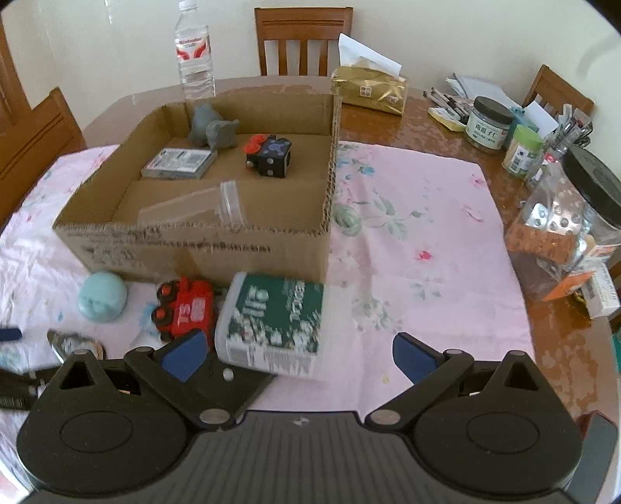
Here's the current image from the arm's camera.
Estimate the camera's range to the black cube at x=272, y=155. approx. 11.2 in
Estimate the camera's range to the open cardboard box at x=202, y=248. approx. 7.7 in
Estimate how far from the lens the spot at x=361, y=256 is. approx. 10.3 in
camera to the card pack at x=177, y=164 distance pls approx. 12.4 in
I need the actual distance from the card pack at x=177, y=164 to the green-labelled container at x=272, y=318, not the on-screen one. approx. 9.8 in
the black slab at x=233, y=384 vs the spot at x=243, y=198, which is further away the spot at x=243, y=198
